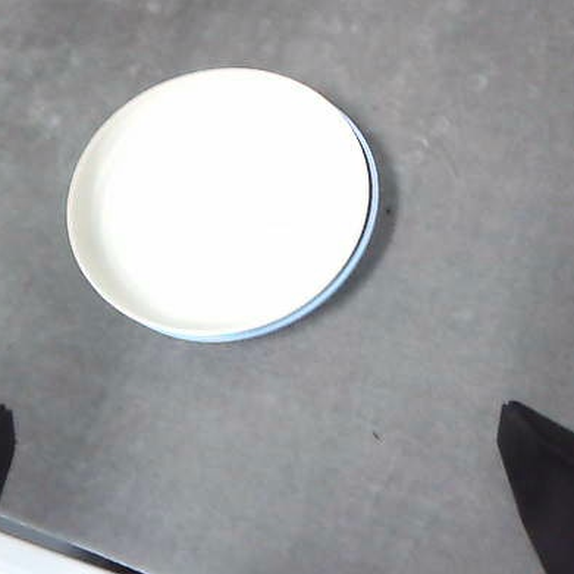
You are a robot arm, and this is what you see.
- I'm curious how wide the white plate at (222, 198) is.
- 19.9 centimeters
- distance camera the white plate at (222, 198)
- 46.7 centimeters
